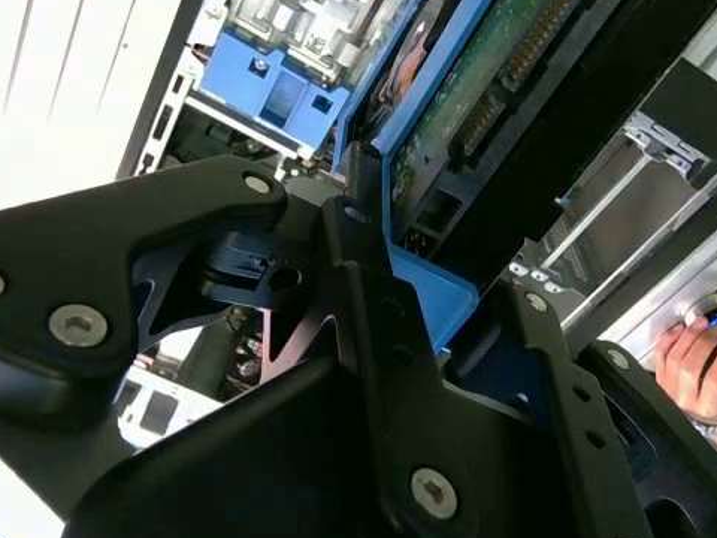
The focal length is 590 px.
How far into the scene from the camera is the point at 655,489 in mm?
106

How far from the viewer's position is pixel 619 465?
0.087 meters

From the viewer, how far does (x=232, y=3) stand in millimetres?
328

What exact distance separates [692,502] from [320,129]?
29.9cm

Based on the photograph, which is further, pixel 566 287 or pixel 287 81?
pixel 566 287

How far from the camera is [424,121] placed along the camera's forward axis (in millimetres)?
143

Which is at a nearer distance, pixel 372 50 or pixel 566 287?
pixel 372 50

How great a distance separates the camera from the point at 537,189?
4.74 inches

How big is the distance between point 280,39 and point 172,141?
0.347 feet

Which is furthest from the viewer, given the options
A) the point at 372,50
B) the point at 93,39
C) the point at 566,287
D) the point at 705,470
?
the point at 93,39

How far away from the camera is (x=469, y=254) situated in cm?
12.9

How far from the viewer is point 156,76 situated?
350 millimetres

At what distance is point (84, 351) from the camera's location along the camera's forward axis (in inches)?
2.63

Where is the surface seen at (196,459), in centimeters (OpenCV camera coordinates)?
(-1.8, 2.1, 6.5)

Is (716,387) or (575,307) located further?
(716,387)

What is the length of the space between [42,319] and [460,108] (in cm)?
9.1

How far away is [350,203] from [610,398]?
0.065 metres

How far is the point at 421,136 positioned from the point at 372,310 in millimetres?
64

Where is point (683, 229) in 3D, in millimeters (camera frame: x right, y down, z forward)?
(215, -26, 384)

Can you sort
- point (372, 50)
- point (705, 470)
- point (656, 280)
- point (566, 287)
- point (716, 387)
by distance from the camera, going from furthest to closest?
point (716, 387), point (566, 287), point (656, 280), point (372, 50), point (705, 470)

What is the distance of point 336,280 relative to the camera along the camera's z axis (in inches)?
3.83

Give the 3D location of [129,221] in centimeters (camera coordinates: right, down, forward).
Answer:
(-3.4, -0.7, 8.7)
